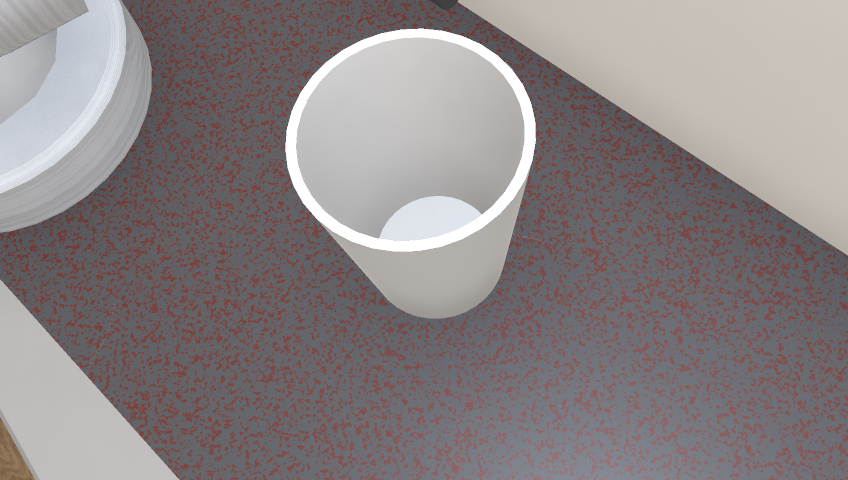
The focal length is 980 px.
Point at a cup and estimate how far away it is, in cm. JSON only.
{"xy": [416, 164], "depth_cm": 33.7}
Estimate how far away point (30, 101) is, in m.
0.351
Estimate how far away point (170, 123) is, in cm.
38.3
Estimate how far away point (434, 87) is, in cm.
30.0
